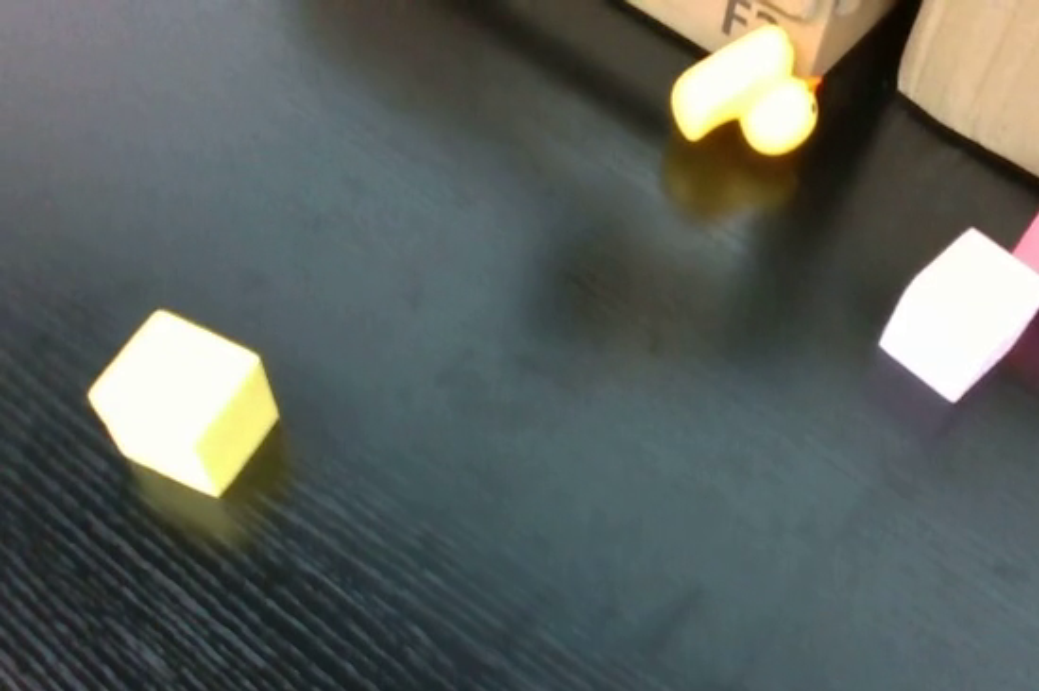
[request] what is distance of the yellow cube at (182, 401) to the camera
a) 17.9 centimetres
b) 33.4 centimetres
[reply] b) 33.4 centimetres
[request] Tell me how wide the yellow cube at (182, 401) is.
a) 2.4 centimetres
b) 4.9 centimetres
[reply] b) 4.9 centimetres
